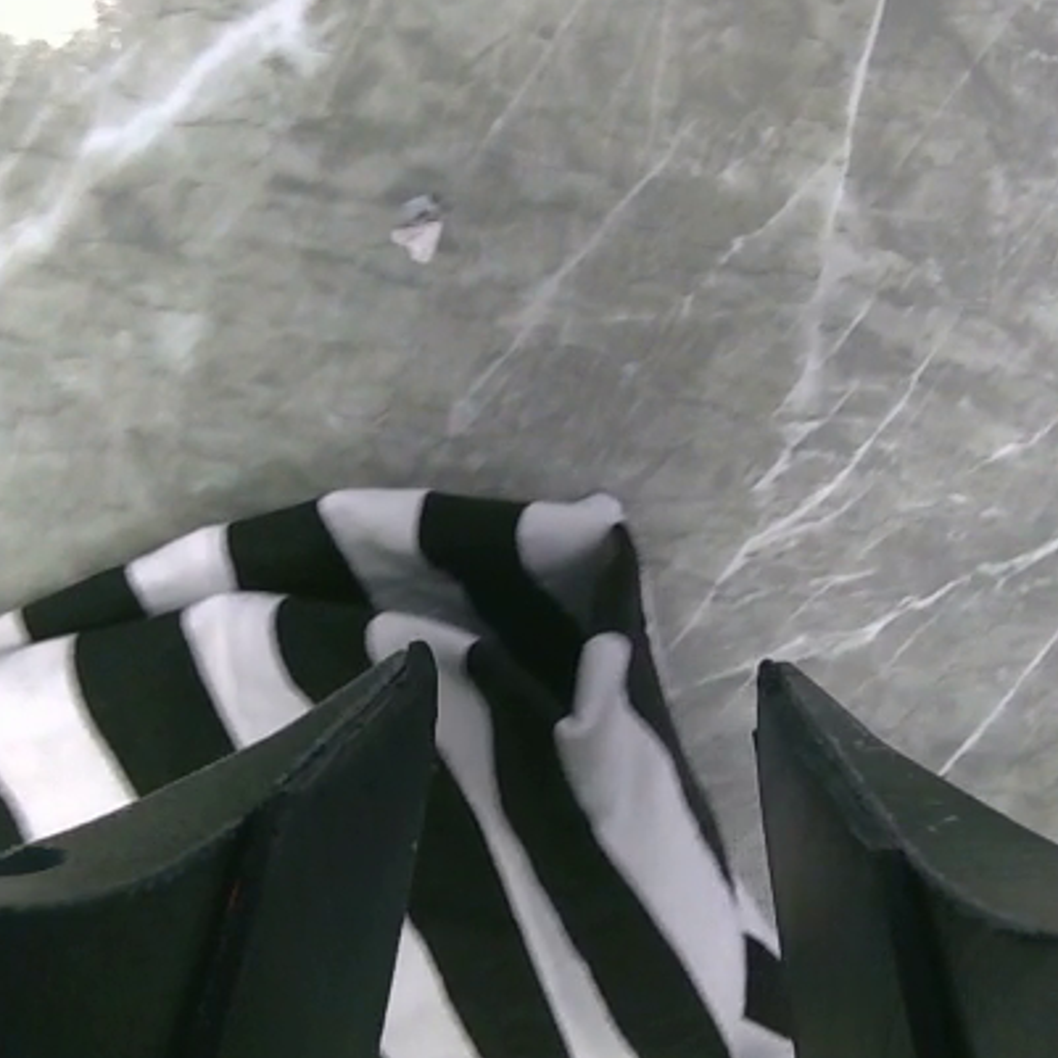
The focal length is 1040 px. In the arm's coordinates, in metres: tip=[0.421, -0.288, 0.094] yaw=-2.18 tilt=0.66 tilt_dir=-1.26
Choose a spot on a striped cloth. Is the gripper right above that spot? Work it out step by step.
Striped cloth: pixel (581, 1009)
Spot straight below the gripper: (534, 611)
Error right in the picture ≈ 0.012 m
Error up in the picture ≈ -0.099 m
Picture right, in the arm's axes = (cos(yaw), sin(yaw)) = (cos(-2.18), sin(-2.18)) = (-0.572, -0.820)
Picture up, in the arm's axes = (-sin(yaw), cos(yaw)) = (0.820, -0.572)
Move = error right × picture right + error up × picture up = 0.012 × (-0.572, -0.820) + (-0.099) × (0.820, -0.572) = (-0.088, 0.047) m
Goal = tip + move = (0.421, -0.288) + (-0.088, 0.047) = (0.333, -0.241) m
Length of the move = √((-0.088)² + 0.047²) = 0.100 m
Lined up (within 0.02 m)? 0.100 ≥ 0.02, so no
